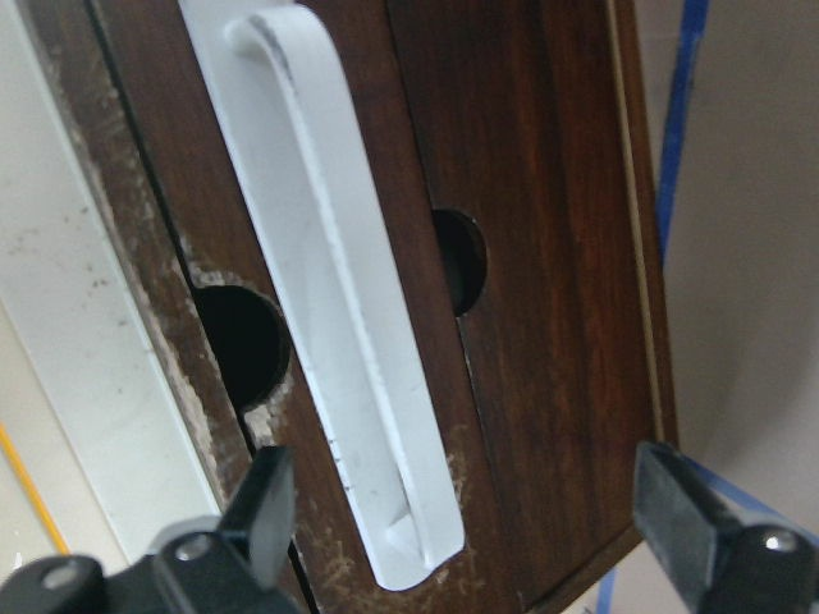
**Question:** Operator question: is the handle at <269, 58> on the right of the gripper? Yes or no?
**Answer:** no

